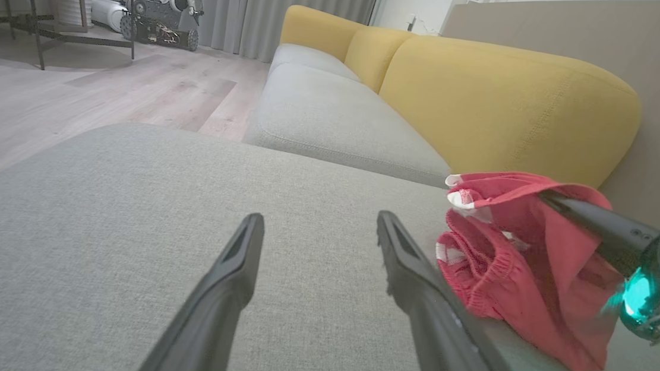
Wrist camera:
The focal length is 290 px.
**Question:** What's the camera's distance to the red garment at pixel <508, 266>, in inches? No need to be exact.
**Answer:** Roughly 10 inches.

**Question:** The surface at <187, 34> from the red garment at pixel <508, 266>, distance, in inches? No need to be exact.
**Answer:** Roughly 134 inches in a straight line.

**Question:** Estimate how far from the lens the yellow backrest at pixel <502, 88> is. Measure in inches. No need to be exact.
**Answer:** I'd estimate 30 inches.

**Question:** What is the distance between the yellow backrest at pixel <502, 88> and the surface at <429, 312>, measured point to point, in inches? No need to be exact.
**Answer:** Approximately 34 inches.

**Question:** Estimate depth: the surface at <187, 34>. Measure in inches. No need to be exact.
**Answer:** 111 inches.

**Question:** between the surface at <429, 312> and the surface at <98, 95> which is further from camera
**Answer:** The surface at <98, 95>, by depth.

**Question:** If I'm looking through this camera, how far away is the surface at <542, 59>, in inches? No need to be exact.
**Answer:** Roughly 28 inches from the viewpoint.

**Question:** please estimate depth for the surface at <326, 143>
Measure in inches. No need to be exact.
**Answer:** About 27 inches.

